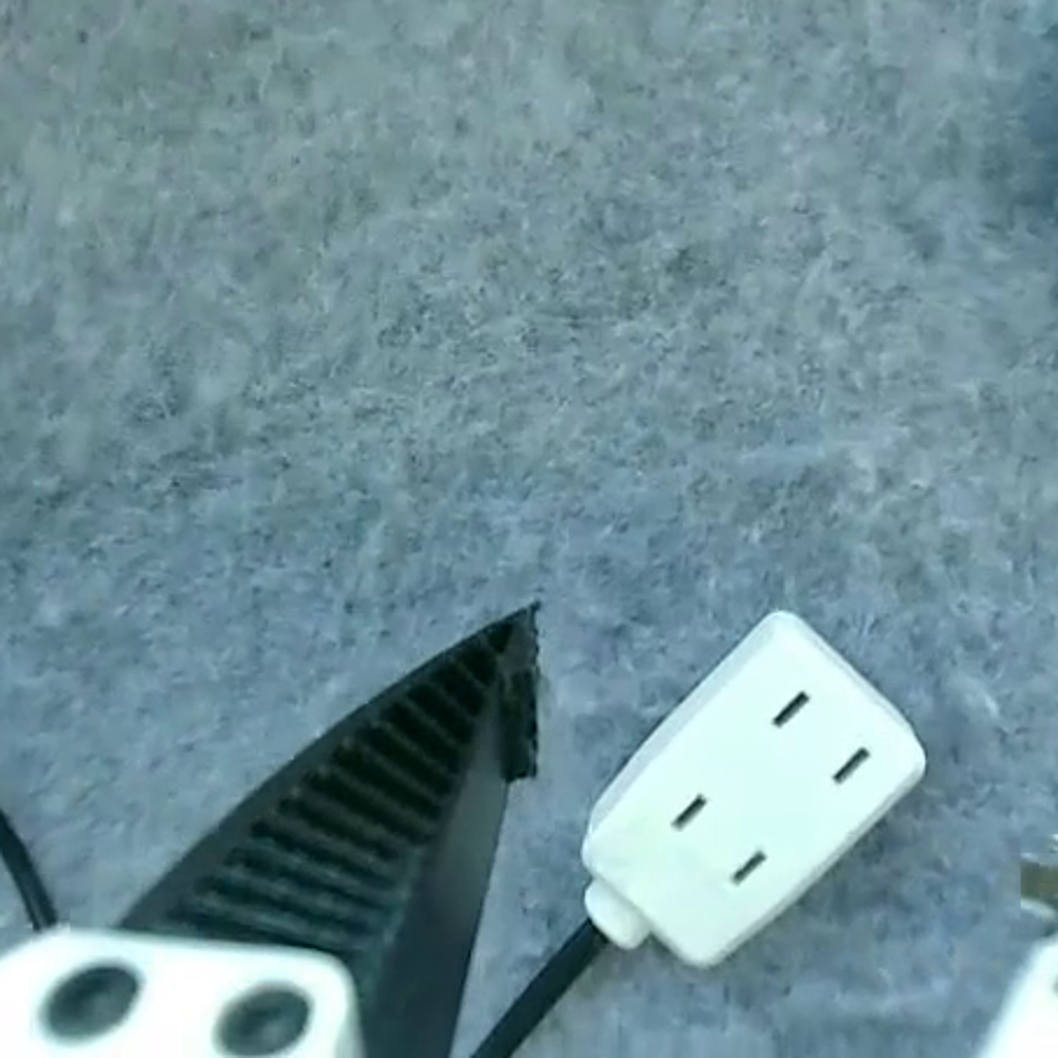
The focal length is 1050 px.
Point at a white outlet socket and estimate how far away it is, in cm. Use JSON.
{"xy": [756, 791], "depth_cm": 16.0}
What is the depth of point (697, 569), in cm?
16.8
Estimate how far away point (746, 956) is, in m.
0.172
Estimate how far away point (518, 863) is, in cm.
17.6
